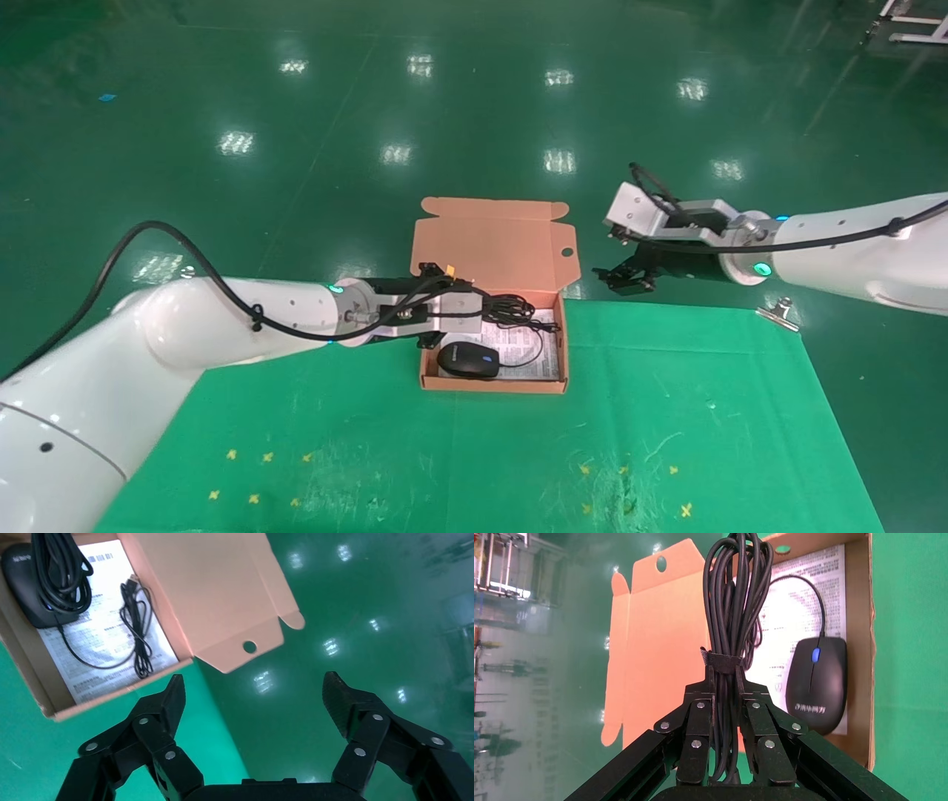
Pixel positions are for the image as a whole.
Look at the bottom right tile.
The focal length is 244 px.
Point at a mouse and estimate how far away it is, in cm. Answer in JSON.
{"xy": [816, 684], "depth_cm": 25.5}
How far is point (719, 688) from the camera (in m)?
0.157
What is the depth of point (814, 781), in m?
0.096
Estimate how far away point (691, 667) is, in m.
0.380
